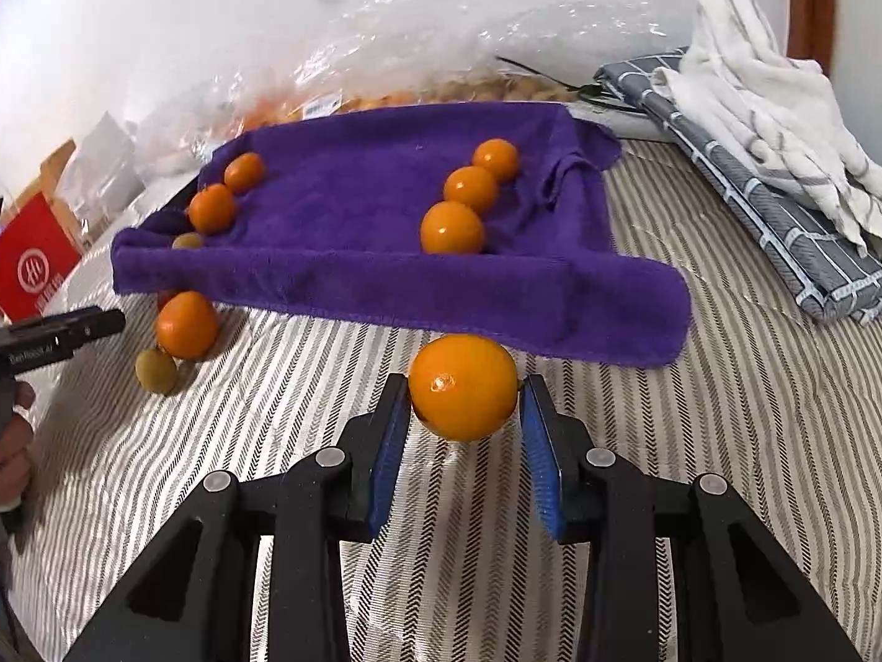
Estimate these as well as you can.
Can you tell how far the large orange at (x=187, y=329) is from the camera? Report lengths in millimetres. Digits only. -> 162
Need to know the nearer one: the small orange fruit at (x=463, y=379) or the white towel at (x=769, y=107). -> small orange fruit
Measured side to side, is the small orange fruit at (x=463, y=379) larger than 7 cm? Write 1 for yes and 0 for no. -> 0
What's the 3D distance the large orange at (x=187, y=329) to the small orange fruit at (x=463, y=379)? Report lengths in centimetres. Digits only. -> 15.7
